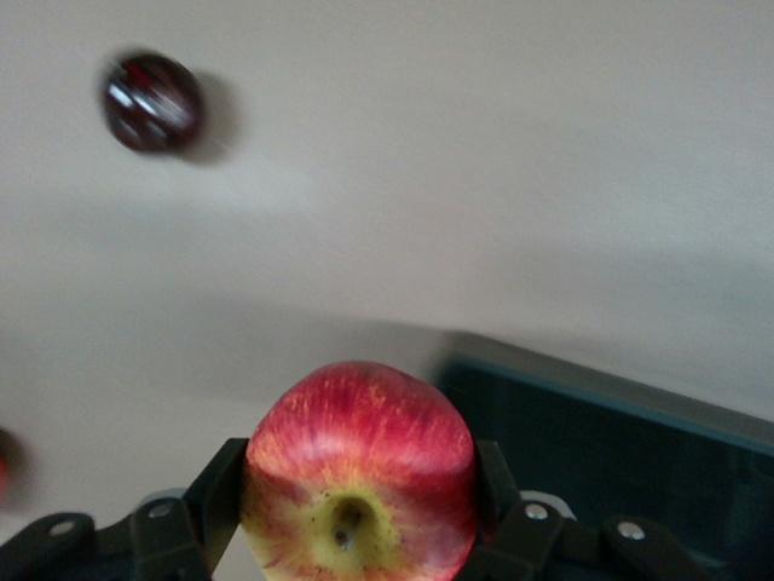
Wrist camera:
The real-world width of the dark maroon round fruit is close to 2.2 inches.
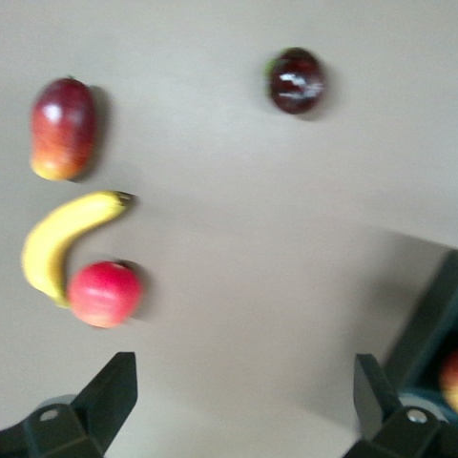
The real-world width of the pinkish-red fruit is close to 3.2 inches.
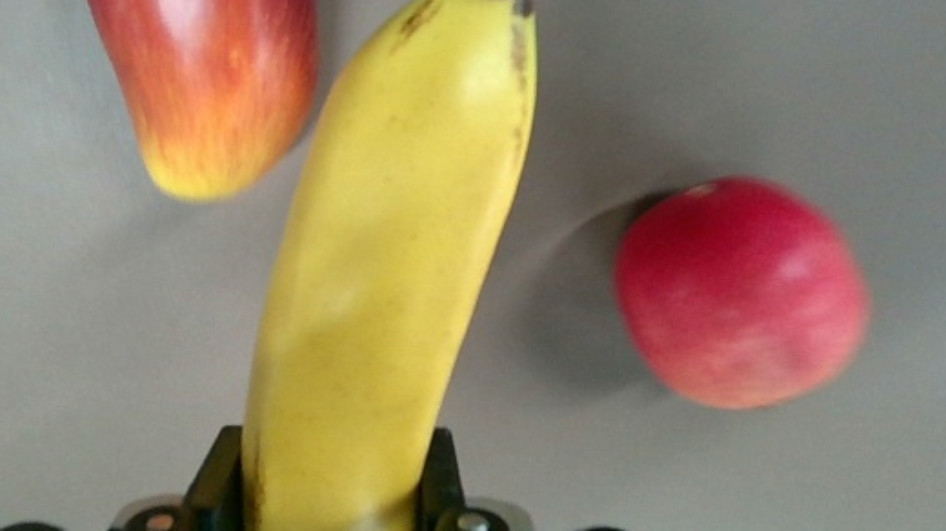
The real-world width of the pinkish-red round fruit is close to 3.0 inches.
